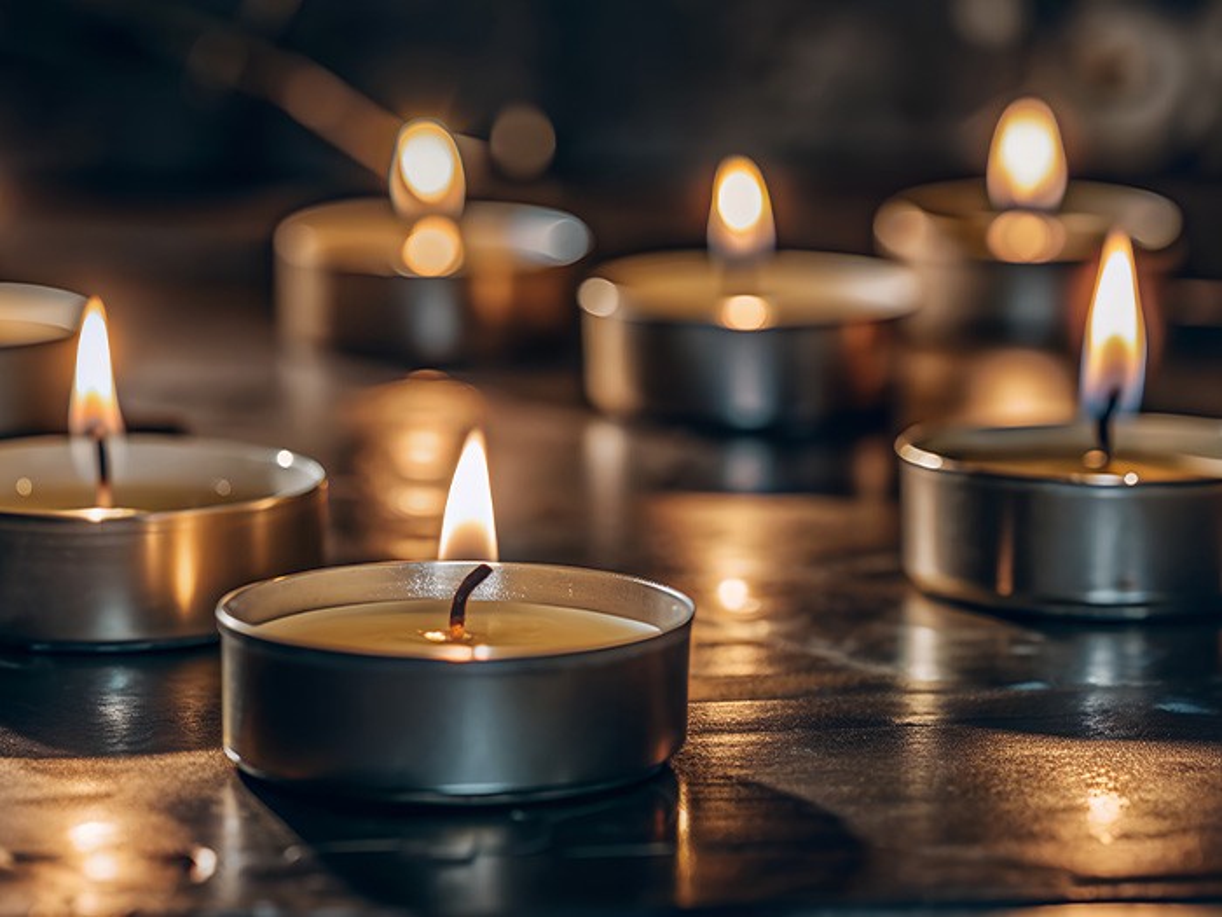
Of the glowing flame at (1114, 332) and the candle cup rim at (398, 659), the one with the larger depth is the glowing flame.
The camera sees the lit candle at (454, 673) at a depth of 31.1 cm.
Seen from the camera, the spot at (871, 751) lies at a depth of 33.8 cm.
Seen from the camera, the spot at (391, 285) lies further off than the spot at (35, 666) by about 19.7 cm.
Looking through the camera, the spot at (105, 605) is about 36.7 cm away.
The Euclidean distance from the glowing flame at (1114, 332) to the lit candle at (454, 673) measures 13.2 cm.
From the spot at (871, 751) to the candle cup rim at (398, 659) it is 4.8 cm.
